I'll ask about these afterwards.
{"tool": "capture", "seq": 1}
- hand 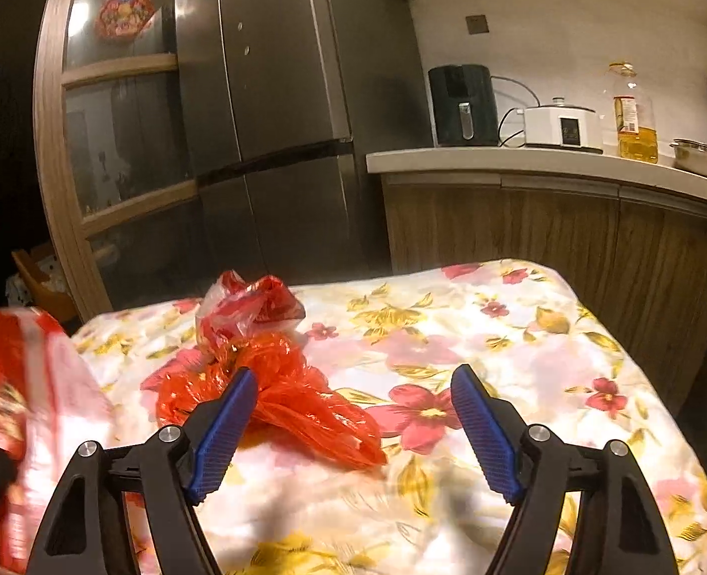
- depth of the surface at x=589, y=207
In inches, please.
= 20
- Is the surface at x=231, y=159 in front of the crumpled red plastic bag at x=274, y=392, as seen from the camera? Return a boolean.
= false
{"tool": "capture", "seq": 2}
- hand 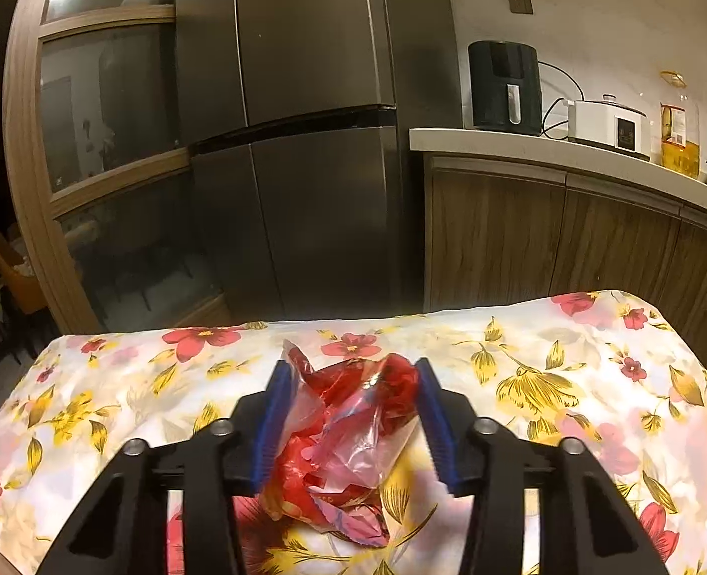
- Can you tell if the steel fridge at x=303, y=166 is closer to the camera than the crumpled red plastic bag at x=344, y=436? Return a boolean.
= false
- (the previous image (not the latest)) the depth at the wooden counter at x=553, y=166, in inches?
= 21
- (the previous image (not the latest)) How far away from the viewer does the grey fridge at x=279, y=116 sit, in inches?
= 28
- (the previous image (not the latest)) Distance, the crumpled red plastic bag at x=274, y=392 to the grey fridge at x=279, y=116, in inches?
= 30
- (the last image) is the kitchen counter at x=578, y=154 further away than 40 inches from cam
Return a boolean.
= false
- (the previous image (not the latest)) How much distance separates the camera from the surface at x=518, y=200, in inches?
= 24
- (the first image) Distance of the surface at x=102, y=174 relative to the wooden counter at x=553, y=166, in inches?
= 54
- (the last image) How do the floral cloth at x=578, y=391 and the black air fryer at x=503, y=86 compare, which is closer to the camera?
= floral cloth
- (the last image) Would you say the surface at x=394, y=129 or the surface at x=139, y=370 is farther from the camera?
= surface at x=394, y=129
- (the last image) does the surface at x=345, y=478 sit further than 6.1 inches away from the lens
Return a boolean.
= false
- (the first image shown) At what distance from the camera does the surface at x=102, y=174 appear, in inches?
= 31
